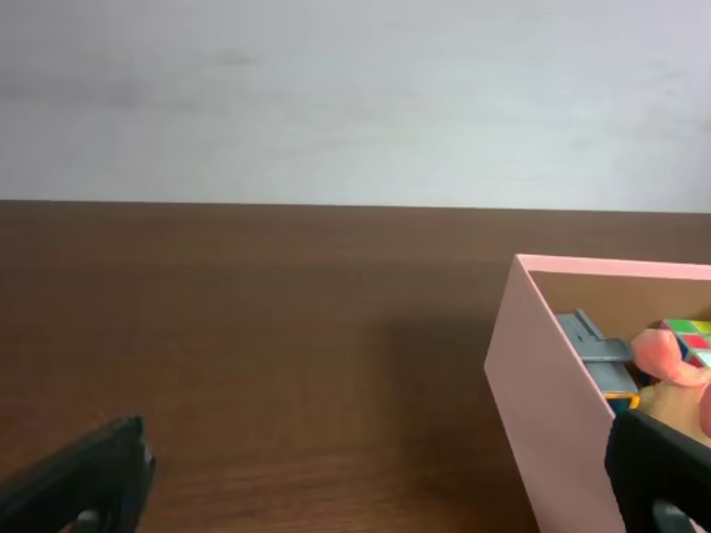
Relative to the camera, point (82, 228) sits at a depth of 52.1 centimetres.
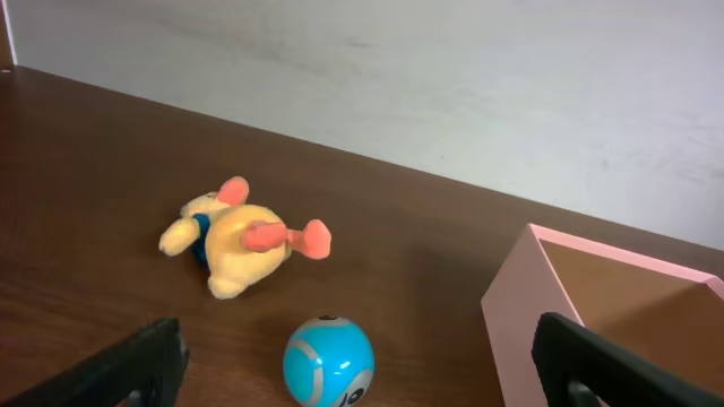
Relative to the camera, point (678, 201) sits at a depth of 64.1 centimetres.
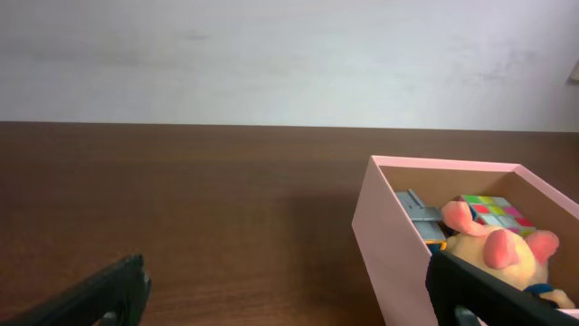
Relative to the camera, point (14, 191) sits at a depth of 36.7 centimetres.
